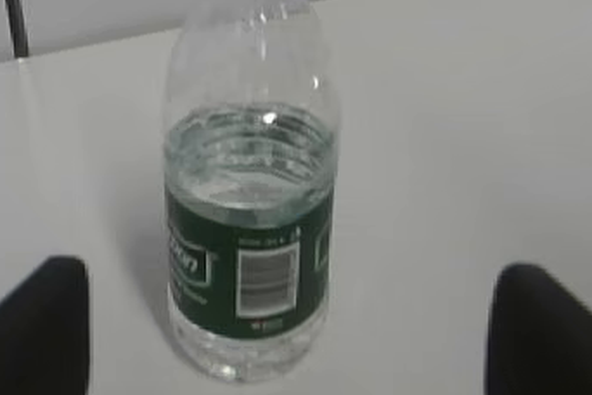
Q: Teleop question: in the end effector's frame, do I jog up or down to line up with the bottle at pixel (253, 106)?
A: Down.
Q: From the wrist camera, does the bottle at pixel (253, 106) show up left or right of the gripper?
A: Left.
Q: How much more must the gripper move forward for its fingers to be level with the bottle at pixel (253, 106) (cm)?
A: 14.1 cm.
